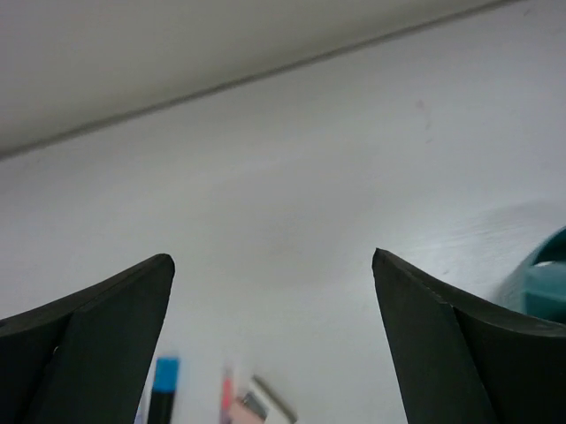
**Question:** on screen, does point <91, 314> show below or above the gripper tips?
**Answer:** below

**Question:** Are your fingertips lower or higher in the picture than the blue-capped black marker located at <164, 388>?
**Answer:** higher

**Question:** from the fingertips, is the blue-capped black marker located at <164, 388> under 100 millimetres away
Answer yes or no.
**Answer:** no

